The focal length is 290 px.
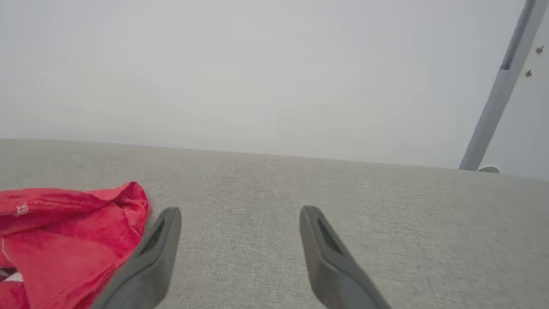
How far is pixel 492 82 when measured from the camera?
0.519 metres

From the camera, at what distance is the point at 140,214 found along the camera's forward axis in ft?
0.792

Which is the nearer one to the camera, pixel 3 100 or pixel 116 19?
pixel 116 19

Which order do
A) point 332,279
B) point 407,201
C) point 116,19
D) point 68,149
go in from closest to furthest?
point 332,279 → point 407,201 → point 68,149 → point 116,19

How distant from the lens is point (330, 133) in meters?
0.587

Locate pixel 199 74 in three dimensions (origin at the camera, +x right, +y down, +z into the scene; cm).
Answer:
(-14.1, -14.9, 55.5)

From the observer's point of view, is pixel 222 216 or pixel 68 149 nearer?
pixel 222 216

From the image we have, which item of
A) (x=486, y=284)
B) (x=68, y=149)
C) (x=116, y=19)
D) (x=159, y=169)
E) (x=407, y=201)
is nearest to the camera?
(x=486, y=284)

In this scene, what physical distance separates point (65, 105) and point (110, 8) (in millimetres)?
248

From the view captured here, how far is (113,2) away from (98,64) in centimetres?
12.2

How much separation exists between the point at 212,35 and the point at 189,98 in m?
0.125

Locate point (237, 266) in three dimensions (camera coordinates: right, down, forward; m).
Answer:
(-0.029, 0.090, 0.228)

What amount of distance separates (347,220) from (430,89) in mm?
354

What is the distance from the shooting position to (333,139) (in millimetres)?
592

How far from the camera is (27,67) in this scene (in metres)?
0.579

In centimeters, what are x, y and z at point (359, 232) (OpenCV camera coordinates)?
(7.7, 7.2, 27.4)

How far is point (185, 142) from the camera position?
62.4cm

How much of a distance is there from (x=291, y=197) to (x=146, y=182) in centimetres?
17.1

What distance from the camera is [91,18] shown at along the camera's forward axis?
0.523m

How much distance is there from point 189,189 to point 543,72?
639mm

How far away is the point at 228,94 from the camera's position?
0.570 meters

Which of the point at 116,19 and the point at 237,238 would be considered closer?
the point at 237,238

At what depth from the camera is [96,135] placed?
0.637 metres
